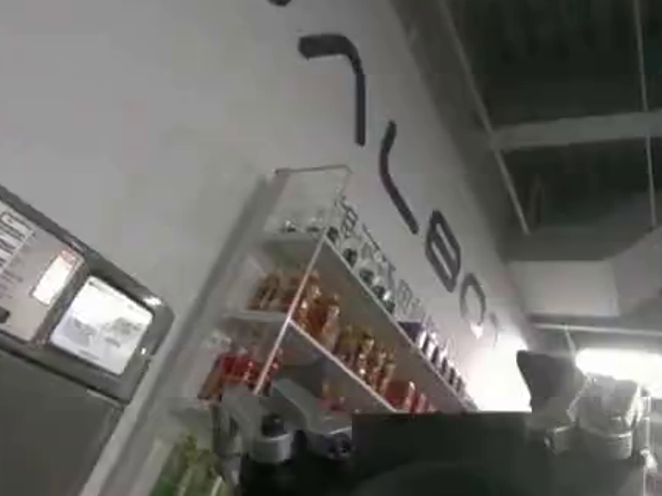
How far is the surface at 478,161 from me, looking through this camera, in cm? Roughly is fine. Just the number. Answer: 428
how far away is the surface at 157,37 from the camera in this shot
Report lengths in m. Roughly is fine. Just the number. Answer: 1.74
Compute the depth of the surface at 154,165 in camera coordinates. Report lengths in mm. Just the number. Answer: 1741
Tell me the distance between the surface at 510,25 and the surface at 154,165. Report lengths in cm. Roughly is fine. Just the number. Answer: 320
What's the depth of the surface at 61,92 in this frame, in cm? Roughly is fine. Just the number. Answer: 150
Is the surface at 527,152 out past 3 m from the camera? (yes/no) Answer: yes
